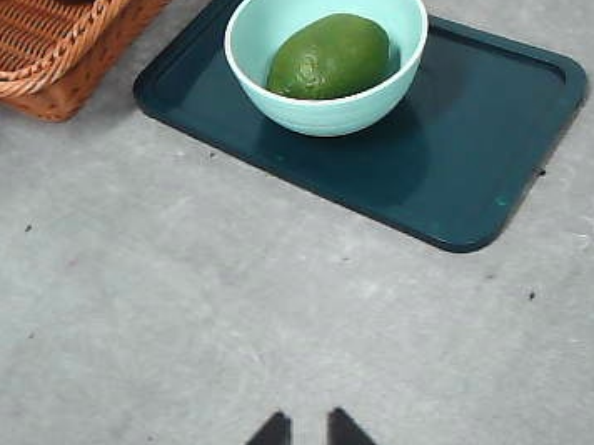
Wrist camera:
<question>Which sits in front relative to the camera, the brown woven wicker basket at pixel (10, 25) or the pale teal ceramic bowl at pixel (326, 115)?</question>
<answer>The pale teal ceramic bowl.</answer>
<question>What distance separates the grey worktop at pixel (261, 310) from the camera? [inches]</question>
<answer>16.2 in.</answer>
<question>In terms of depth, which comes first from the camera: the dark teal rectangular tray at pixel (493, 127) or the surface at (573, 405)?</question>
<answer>The surface at (573, 405).</answer>
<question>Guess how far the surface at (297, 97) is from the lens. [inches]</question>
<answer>17.5 in.</answer>
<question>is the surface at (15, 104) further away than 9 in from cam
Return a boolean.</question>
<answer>True</answer>
